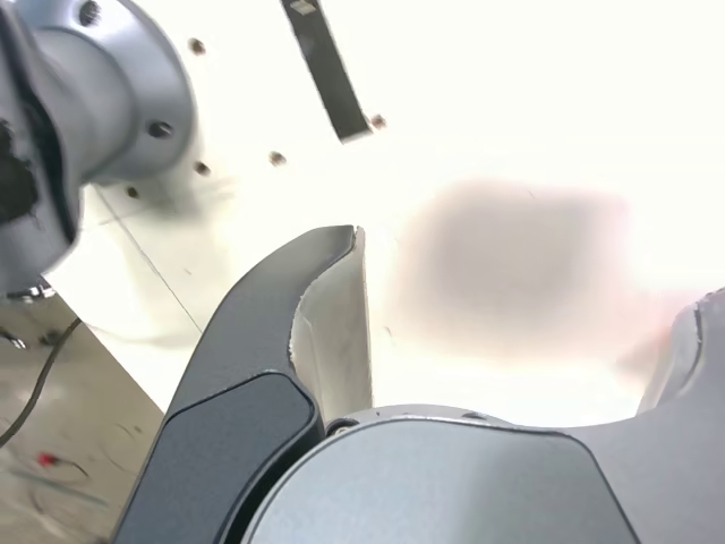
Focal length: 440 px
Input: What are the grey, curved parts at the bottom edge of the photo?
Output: Parts of a robot gripper
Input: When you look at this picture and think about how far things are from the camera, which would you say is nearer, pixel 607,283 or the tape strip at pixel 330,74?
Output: The tape strip at pixel 330,74
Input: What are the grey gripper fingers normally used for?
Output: Grasping and holding objects
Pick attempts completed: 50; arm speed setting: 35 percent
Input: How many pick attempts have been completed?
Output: 50 pick attempts
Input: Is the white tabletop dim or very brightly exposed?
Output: Very brightly exposed
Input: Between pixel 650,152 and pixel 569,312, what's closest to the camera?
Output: Pixel 650,152
